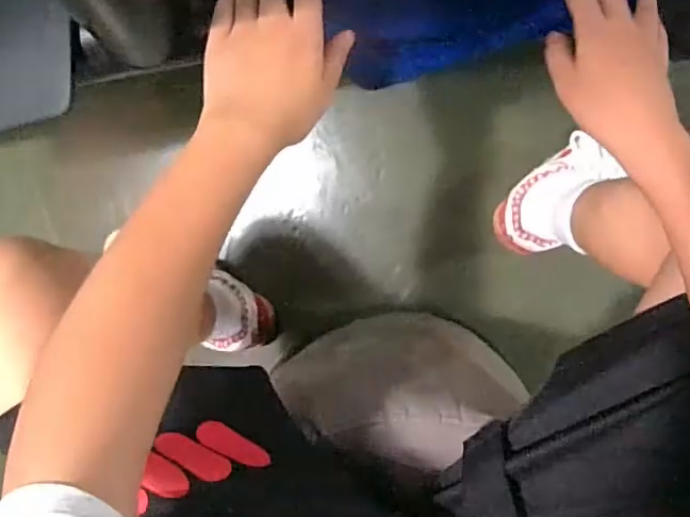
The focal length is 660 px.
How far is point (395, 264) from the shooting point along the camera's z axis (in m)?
0.80

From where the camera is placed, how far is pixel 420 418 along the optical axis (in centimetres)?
46.0

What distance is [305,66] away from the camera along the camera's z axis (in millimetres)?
382

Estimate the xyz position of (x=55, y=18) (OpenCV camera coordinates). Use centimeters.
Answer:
(-22.4, -17.7, 44.0)

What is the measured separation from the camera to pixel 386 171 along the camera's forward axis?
2.562 feet

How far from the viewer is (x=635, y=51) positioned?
36.9 cm

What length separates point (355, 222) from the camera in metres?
0.79

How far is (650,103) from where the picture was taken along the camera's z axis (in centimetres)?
35.7

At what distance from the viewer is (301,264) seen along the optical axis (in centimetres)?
80.6

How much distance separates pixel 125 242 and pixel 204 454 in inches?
5.80

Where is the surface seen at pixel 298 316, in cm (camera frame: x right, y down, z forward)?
(-5.8, 7.3, 81.7)

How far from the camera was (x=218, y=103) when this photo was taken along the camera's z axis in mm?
361

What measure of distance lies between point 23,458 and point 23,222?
2.212ft

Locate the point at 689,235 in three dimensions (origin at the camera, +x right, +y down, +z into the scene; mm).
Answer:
(189, -10, 325)
